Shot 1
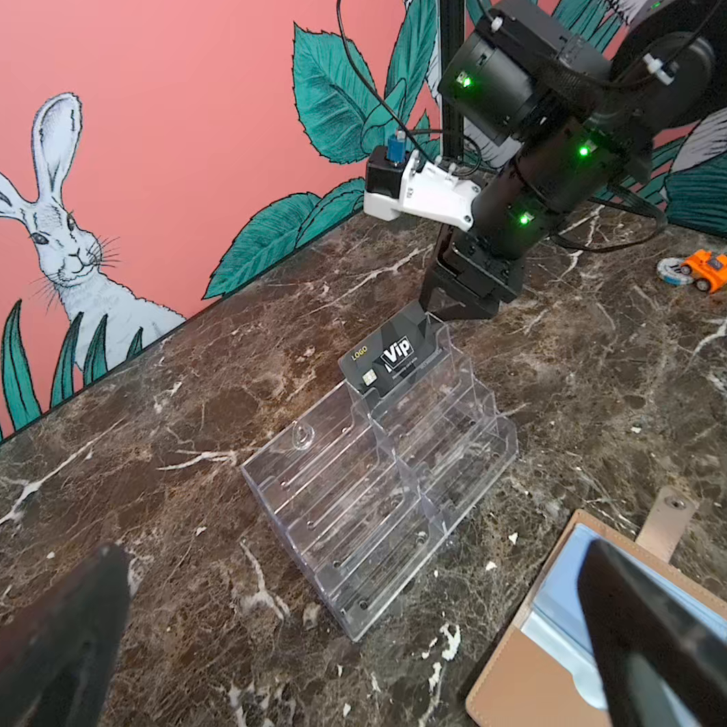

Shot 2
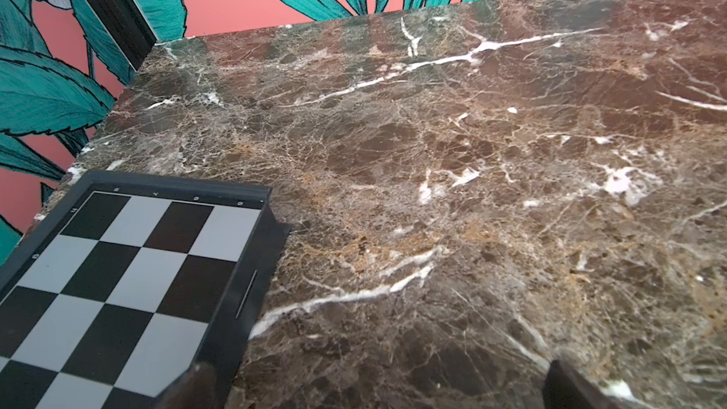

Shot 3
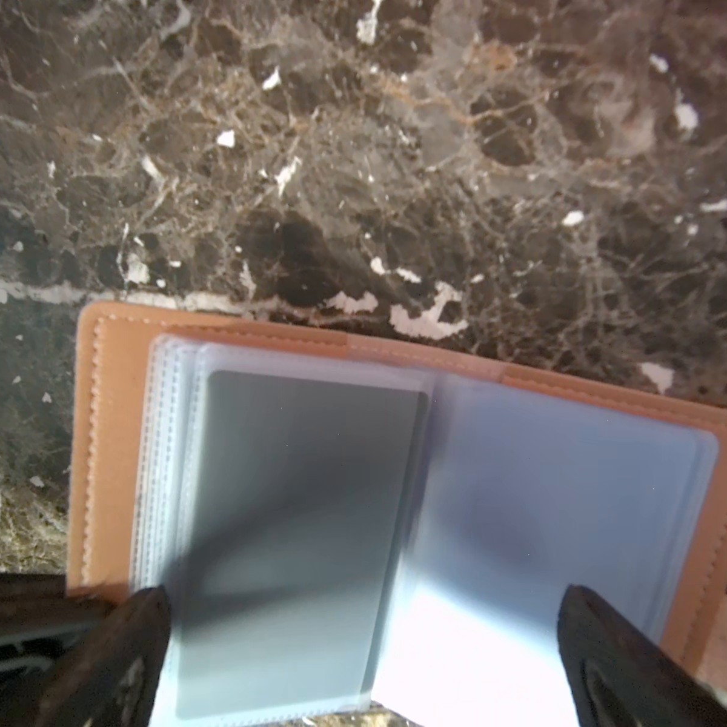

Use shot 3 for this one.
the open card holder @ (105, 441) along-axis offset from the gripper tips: 1.0 cm
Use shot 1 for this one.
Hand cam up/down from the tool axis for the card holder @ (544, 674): down
